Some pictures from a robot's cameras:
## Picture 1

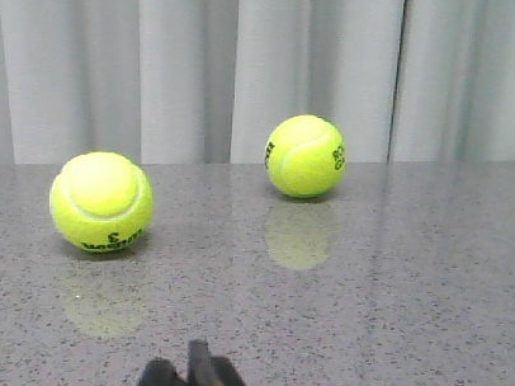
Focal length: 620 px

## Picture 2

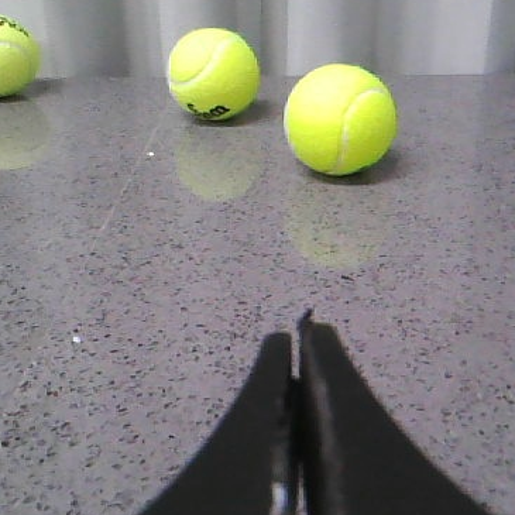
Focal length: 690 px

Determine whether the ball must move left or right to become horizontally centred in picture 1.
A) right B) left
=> A)
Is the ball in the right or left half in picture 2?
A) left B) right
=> B)
